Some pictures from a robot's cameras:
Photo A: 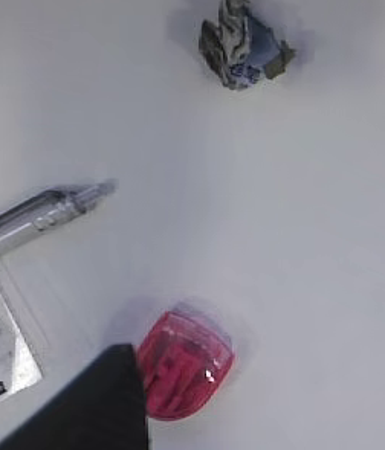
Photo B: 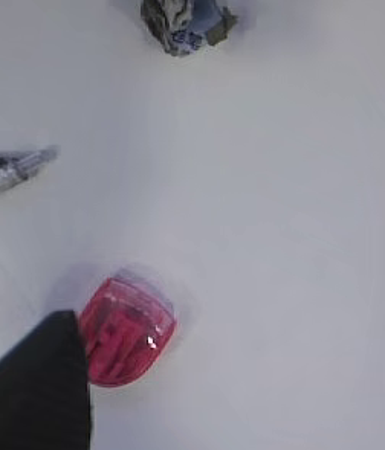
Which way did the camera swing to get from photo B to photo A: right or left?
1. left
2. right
1.
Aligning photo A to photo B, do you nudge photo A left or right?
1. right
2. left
2.
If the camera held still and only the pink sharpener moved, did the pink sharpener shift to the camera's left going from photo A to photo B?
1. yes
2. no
1.
